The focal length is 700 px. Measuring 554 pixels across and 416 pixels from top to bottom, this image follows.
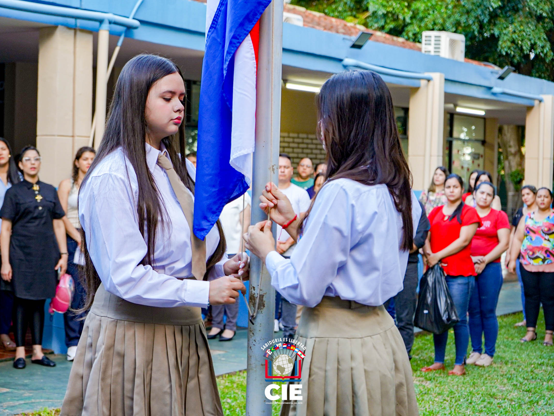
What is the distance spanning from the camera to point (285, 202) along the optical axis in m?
2.75

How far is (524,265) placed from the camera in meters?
8.39

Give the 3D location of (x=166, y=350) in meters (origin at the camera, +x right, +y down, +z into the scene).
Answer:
(-0.40, 0.52, 2.53)

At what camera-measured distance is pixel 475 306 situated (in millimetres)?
7157

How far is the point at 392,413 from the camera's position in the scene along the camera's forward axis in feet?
8.43

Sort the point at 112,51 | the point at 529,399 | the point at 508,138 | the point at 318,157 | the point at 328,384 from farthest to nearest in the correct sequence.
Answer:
the point at 508,138 → the point at 318,157 → the point at 112,51 → the point at 529,399 → the point at 328,384

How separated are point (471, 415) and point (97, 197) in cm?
412

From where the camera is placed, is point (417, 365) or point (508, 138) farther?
point (508, 138)

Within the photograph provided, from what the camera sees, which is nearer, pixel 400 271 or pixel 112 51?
pixel 400 271

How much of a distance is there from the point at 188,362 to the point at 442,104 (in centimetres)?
1122

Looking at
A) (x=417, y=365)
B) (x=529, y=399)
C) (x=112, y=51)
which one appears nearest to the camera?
(x=529, y=399)

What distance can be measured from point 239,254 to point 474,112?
51.7ft

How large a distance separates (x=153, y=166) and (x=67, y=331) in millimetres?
4655

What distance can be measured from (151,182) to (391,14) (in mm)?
21415

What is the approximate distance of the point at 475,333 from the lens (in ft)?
23.9

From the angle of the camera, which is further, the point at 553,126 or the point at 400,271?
the point at 553,126

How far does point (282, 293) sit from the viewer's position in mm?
2492

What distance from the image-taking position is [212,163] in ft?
9.24

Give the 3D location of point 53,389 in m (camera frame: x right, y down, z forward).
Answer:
(-1.84, 1.49, 5.76)

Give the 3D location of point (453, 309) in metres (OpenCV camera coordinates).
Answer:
(1.62, 0.93, 6.38)

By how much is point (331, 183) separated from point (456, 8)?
20407 mm

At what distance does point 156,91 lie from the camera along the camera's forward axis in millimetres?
2567

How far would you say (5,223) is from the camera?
6469mm
